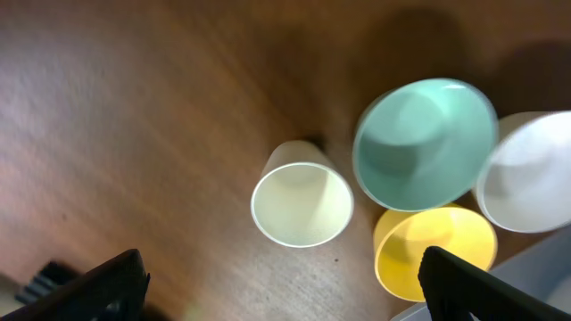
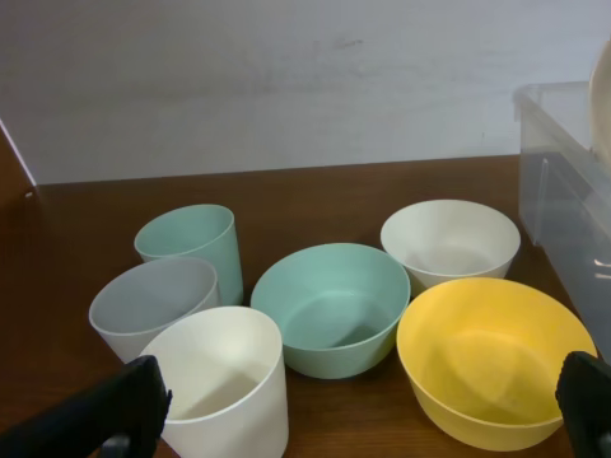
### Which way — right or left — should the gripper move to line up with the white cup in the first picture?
Right

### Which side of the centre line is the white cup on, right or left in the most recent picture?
Left

